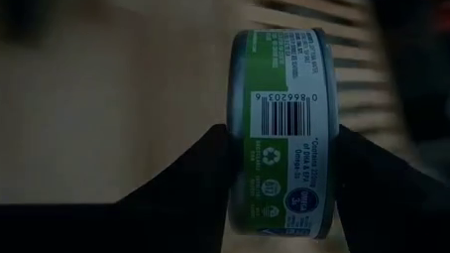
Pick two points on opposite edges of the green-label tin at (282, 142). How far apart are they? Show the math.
Physical size: about 7.4 cm
Edges: (282, 30), (282, 236)
Size in the image = 236 - 30 = 206 px
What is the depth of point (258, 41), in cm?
11.9
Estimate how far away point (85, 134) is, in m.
0.315
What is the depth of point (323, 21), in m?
0.353
